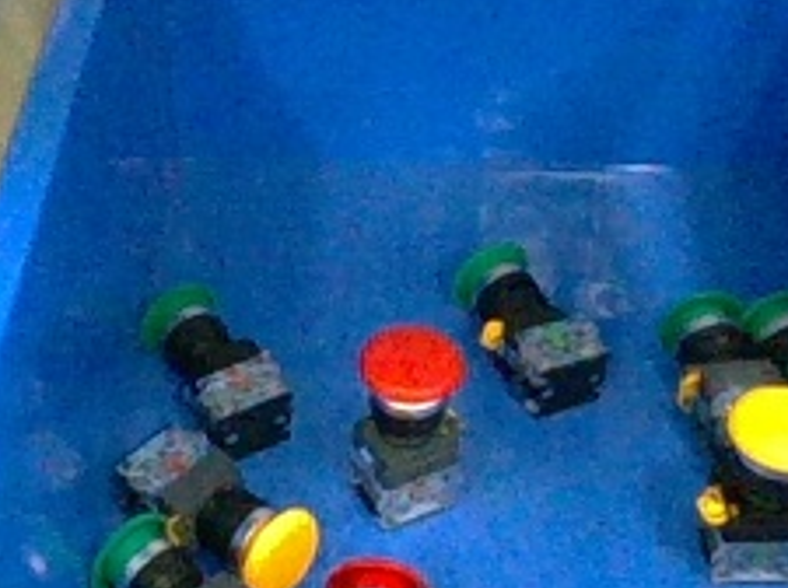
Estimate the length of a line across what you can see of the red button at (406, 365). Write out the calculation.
Actual size ~ 3.9 cm
Opposite edges: (362, 365), (467, 365)
Apparent size = 467 - 362 = 105 px
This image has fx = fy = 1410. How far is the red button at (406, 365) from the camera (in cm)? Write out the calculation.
Distance from the camera = focal length * actual size / apparent size = 1410 * 3.9 / 105 = 52.4 cm
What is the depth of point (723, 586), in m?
0.526
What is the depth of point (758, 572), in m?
0.524
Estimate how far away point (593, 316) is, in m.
0.647
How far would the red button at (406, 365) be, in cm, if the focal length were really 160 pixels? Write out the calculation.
Distance from the camera = focal length * actual size / apparent size = 160 * 3.9 / 105 = 5.9 cm
